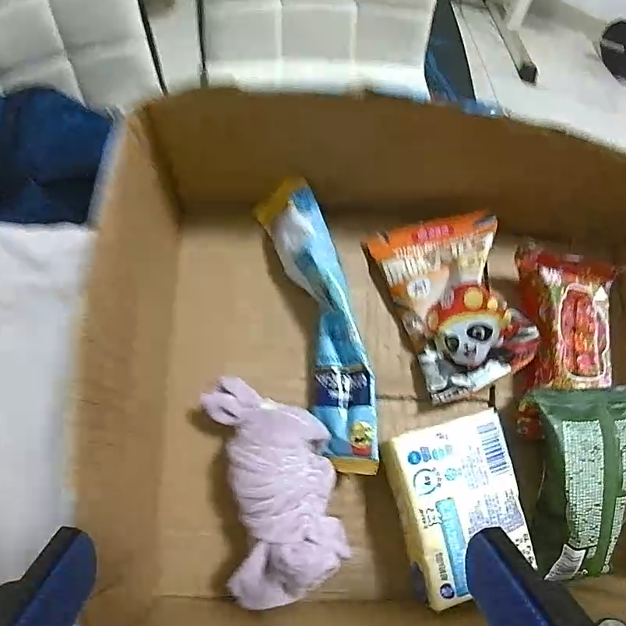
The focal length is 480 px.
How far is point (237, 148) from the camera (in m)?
0.24
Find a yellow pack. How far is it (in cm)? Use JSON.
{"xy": [458, 502], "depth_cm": 21.2}
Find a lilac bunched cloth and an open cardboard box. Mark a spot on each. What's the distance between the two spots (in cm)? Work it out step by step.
Lilac bunched cloth: at (279, 496), depth ≈ 21.8 cm
Open cardboard box: at (135, 300), depth ≈ 22.2 cm
Offset across the image ≈ 11.6 cm
Depth offset = 22.2 − 21.8 = 0.4 cm
Distance = √(offset across the image² + depth offset²) = √(11.6² + 0.4²) = 11.6 cm
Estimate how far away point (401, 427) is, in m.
0.27
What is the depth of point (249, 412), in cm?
23.6
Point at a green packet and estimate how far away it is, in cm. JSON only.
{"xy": [586, 479], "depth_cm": 20.8}
